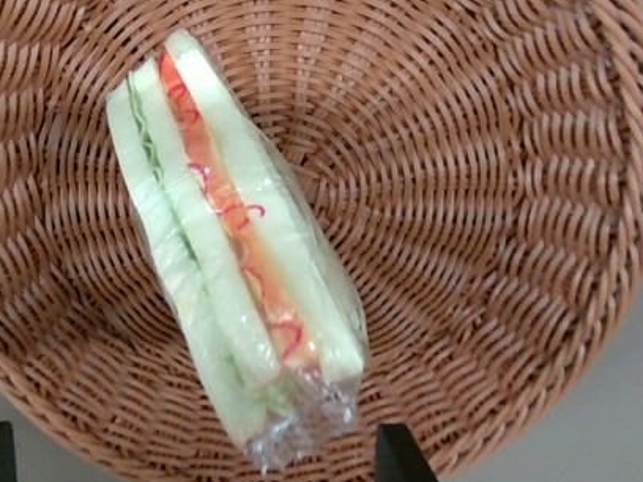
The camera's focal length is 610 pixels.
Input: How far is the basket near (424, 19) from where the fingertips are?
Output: I estimate 7.5 inches.
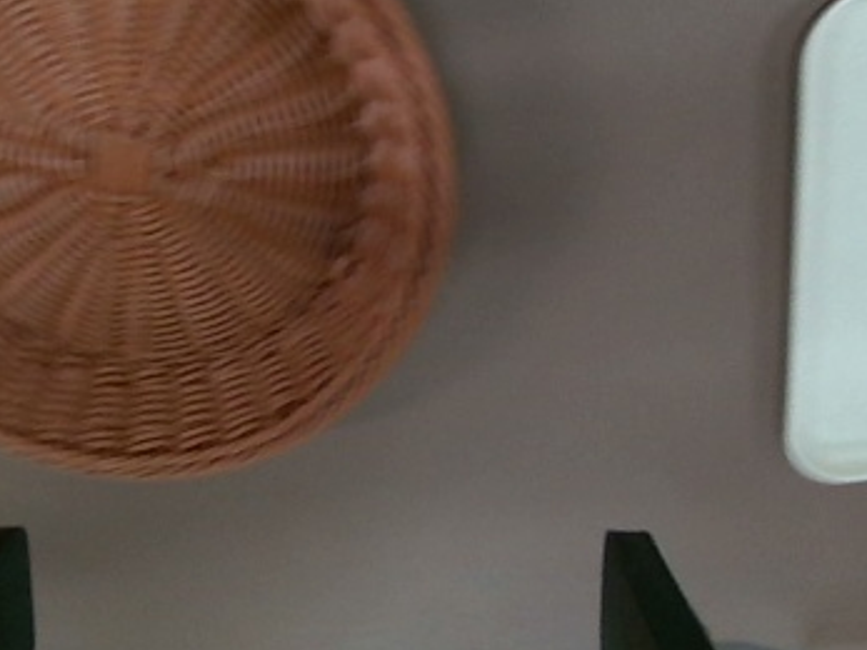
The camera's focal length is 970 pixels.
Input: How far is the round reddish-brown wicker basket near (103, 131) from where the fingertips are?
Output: I estimate 12.8 inches.
